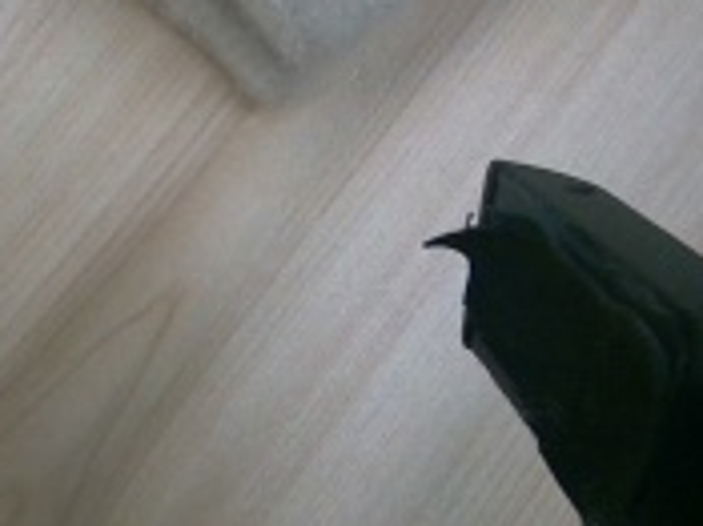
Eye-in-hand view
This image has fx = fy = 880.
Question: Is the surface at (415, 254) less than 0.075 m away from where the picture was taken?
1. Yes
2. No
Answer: 2.

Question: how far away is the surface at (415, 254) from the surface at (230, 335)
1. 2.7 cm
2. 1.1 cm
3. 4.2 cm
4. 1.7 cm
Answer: 3.

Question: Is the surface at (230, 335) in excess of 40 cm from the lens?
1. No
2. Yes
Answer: 1.

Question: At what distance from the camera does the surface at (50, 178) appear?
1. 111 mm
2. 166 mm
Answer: 2.

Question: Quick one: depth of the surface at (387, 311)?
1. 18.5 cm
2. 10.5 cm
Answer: 1.

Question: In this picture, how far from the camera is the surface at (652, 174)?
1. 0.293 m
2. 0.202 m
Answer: 2.

